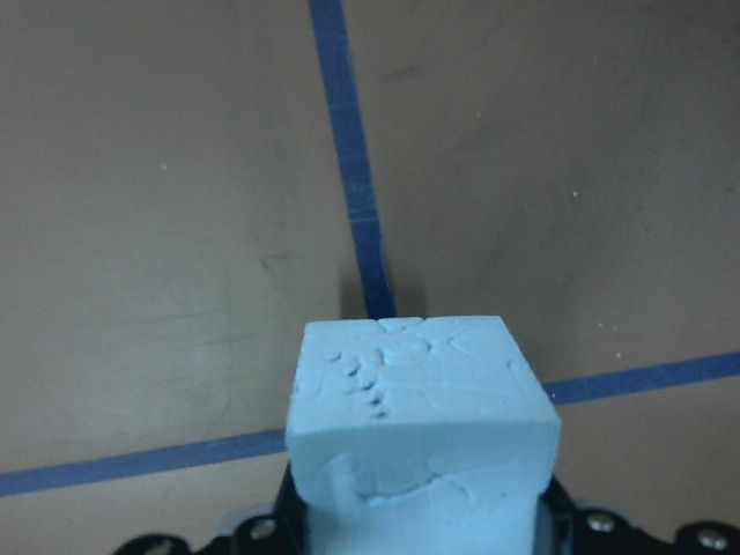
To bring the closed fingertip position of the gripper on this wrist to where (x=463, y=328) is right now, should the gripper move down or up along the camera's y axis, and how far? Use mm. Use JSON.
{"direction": "up", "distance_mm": 42}

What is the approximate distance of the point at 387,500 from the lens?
118mm

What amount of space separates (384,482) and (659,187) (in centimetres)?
13.5

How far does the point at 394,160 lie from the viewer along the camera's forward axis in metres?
0.175

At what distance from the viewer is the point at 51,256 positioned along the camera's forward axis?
18.1 centimetres

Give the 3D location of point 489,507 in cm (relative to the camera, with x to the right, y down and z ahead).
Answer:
(2.6, 5.0, 11.7)

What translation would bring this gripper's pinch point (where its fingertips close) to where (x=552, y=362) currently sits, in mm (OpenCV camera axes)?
(54, -27, 37)

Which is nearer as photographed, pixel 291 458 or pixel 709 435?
pixel 291 458

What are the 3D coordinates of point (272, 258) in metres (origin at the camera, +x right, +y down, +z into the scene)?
(-0.034, -0.007, 0.183)

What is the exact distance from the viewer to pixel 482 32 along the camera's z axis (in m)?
0.165

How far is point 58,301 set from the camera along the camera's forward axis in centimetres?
18.5

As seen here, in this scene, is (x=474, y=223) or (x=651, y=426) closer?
(x=474, y=223)

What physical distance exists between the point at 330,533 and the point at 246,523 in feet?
0.061

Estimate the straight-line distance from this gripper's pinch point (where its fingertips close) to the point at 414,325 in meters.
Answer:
0.043

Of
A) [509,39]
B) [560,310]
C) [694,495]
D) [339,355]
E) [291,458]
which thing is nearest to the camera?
[291,458]

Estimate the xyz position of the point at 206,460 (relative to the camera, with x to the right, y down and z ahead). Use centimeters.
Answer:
(-6.3, 7.0, 20.4)

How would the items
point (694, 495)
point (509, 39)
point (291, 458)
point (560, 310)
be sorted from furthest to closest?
point (694, 495) → point (560, 310) → point (509, 39) → point (291, 458)

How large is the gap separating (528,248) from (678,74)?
0.233ft

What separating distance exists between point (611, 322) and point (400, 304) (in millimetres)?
76

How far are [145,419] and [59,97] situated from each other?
0.373 feet

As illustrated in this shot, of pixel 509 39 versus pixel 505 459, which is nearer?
pixel 505 459

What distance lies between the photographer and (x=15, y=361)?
0.191m

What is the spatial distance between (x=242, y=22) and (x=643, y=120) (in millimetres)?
130

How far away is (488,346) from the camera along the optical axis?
0.147 metres

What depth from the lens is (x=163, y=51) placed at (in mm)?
164

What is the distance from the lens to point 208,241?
0.592ft

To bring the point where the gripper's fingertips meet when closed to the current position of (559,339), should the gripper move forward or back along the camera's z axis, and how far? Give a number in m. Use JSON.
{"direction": "forward", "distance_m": 0.034}
